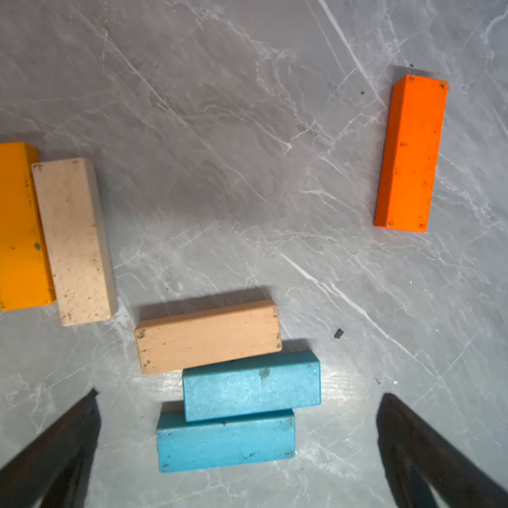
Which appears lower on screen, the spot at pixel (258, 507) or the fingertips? The spot at pixel (258, 507).
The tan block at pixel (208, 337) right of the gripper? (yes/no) No.
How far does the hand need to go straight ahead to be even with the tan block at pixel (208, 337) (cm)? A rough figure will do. 7
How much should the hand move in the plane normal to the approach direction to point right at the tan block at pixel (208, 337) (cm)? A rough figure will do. 2 to the left, then 4 down
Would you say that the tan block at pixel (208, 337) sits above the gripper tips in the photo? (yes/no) Yes.
